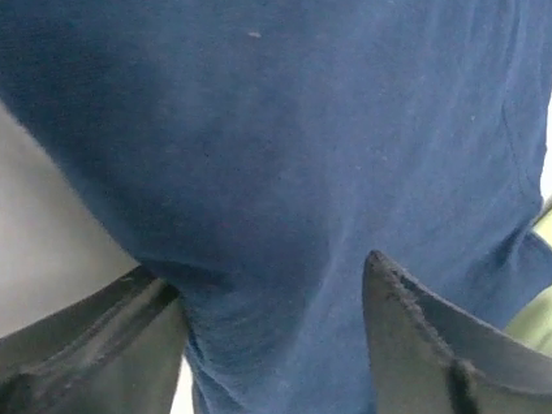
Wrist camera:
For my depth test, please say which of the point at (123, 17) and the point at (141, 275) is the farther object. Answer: the point at (141, 275)
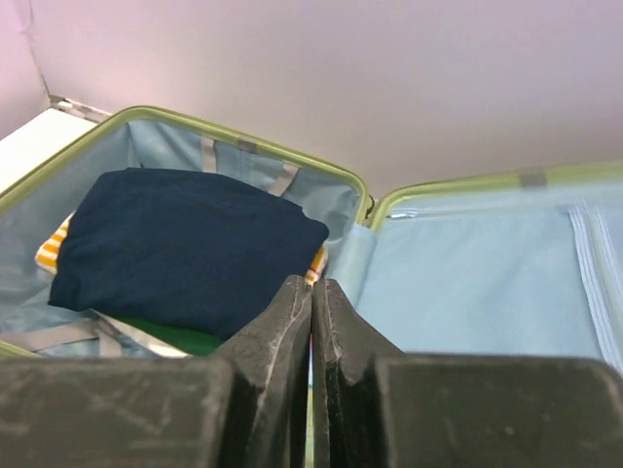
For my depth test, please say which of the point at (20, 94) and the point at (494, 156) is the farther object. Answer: the point at (20, 94)
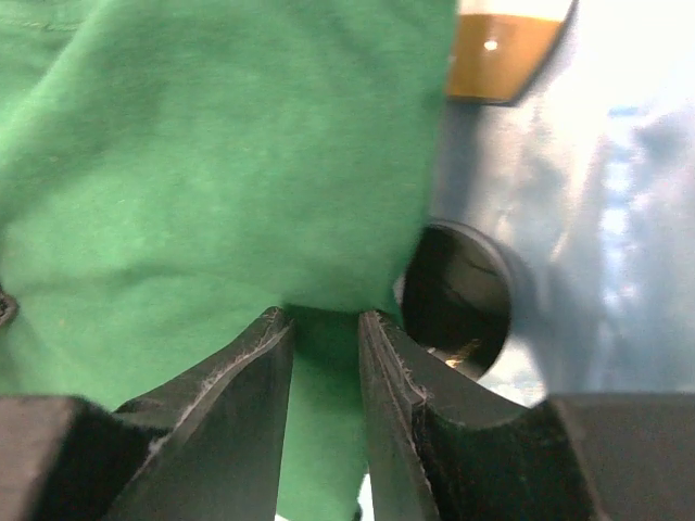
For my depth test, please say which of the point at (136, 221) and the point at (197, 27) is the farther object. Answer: the point at (136, 221)
